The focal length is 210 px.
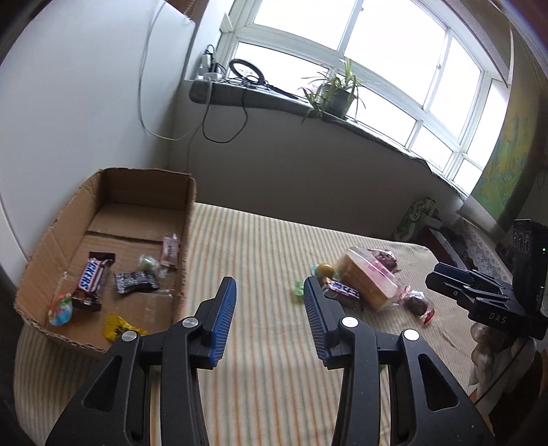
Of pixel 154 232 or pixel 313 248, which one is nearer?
pixel 154 232

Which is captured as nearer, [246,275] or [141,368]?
[141,368]

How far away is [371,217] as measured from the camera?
0.904 meters

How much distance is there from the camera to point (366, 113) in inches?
50.79

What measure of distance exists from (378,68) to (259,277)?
1686mm

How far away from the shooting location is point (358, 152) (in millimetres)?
703

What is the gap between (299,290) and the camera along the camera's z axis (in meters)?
0.264

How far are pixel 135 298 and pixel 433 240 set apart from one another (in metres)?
1.090

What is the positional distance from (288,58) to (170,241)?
139.2 cm

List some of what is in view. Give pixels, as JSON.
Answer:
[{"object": "cardboard box", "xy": [183, 240]}]

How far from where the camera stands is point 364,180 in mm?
778

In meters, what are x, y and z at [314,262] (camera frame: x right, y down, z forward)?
(0.071, 0.054, 0.324)

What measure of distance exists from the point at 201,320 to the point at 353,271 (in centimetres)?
25.8

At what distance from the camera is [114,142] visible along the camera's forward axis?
0.292 m

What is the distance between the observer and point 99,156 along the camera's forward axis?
0.254 meters

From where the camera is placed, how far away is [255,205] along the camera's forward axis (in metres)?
0.802

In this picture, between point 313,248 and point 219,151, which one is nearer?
point 313,248

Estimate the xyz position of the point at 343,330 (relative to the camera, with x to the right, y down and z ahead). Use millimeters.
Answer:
(29, 40, 72)
